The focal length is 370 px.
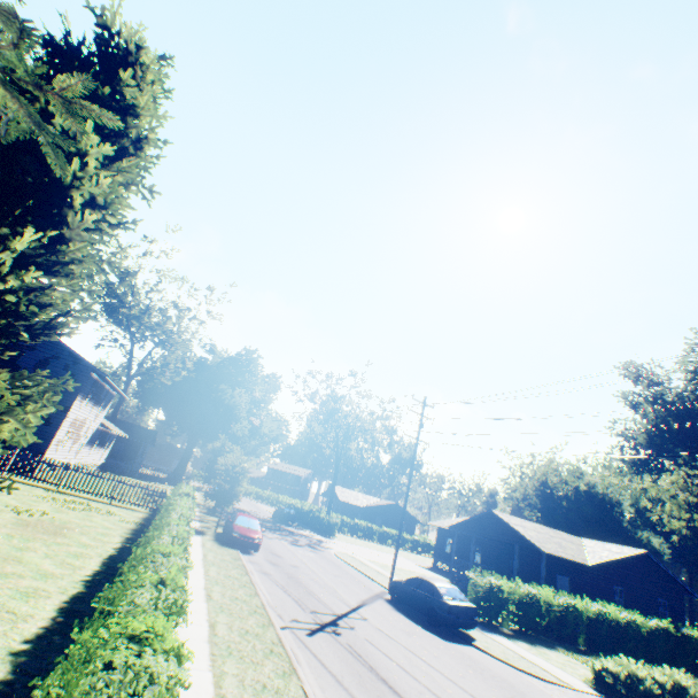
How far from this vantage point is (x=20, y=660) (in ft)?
19.7

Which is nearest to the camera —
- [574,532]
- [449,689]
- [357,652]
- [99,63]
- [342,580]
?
[449,689]

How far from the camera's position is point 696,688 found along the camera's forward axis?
1426cm

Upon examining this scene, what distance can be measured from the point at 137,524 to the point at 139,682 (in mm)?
19328

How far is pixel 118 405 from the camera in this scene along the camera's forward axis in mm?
49177

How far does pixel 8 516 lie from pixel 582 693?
21.9 m

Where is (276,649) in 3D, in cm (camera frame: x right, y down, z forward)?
(-181, 742, 897)

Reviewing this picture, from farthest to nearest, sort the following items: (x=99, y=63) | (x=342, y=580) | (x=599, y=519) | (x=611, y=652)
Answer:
(x=599, y=519) > (x=611, y=652) > (x=342, y=580) > (x=99, y=63)

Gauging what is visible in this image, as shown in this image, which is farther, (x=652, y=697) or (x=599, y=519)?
(x=599, y=519)

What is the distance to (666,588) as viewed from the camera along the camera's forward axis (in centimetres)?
3009

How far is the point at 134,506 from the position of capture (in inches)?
967

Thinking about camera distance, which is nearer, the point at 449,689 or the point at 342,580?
the point at 449,689

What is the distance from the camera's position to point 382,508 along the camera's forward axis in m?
65.2

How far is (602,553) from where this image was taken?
29408mm

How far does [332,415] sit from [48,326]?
45.3 metres

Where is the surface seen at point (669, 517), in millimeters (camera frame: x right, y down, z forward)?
(47247, 24881, 54590)

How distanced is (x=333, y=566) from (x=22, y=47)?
26.4m

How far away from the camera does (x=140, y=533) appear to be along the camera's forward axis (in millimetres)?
17470

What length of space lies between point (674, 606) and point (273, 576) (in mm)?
34227

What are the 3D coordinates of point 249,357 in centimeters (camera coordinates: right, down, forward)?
(-2098, 191, 7689)

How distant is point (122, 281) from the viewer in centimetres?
4728

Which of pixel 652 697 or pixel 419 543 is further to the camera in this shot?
pixel 419 543

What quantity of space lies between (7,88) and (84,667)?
6.50m
